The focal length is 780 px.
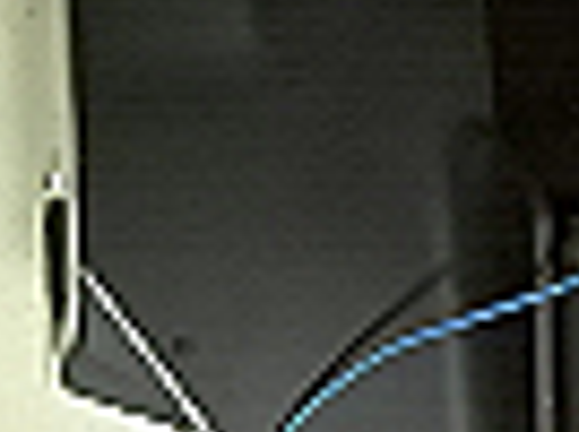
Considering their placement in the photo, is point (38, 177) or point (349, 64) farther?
point (38, 177)

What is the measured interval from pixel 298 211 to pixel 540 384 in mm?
152

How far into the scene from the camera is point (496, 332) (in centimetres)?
40.2

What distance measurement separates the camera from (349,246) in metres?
0.409

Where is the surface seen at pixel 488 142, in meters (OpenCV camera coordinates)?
(0.109, -0.040, 0.418)

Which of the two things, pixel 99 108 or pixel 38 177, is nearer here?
pixel 99 108

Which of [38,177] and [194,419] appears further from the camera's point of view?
[38,177]

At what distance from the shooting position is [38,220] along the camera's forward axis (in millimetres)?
684

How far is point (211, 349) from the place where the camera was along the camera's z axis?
39.8cm

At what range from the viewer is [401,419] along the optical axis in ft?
1.327

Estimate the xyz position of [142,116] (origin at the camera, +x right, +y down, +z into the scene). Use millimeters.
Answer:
(-72, -51, 405)

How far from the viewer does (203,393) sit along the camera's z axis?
0.396m

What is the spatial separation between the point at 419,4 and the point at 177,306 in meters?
0.207

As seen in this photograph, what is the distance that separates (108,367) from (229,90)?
0.152 meters

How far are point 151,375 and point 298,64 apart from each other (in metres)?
0.174

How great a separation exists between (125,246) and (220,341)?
0.217 ft

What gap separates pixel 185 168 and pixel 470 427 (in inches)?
7.83

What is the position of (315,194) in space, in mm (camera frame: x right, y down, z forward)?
(14, -12, 410)

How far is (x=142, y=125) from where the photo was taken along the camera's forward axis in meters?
0.405

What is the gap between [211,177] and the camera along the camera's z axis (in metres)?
0.407

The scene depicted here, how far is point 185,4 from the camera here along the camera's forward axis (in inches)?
16.09
